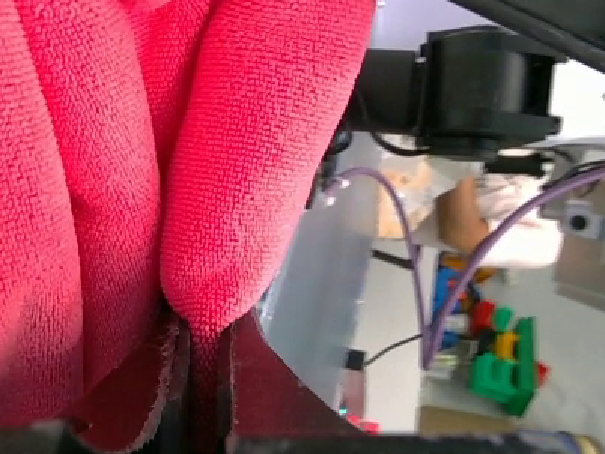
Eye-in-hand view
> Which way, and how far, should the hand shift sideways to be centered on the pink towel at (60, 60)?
The lateral move that lines the hand up with the pink towel is 2.3 centimeters to the left.
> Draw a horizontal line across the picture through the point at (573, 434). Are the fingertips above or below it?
The fingertips appear above the point at (573, 434) in the picture.
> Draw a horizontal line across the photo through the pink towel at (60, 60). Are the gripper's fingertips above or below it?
The gripper's fingertips appear below the pink towel at (60, 60) in the photo.
